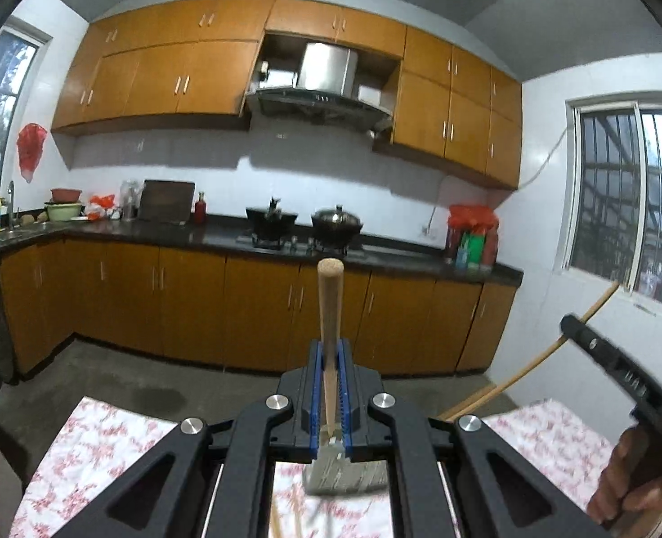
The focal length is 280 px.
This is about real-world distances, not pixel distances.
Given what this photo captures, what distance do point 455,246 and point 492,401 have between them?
3.896 feet

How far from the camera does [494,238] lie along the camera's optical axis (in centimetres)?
189.9

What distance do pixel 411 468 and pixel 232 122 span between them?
1839 millimetres

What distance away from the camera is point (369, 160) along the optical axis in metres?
1.884

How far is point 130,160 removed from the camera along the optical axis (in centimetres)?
156.2

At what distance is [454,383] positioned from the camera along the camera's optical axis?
170.3cm

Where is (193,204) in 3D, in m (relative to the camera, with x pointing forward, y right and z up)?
(1.719, -0.951, 0.452)

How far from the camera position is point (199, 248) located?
1.279 m

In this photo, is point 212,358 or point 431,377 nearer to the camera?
point 212,358

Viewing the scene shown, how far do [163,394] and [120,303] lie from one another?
1.909 feet

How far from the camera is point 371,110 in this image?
137.9cm

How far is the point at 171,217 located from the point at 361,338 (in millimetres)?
1486

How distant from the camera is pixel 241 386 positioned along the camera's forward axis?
54.83 inches

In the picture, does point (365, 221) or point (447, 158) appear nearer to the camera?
point (447, 158)

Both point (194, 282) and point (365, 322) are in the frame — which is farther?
point (365, 322)

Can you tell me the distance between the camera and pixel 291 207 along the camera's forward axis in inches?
73.35

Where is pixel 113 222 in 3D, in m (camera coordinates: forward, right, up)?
(1.431, -1.469, 0.328)
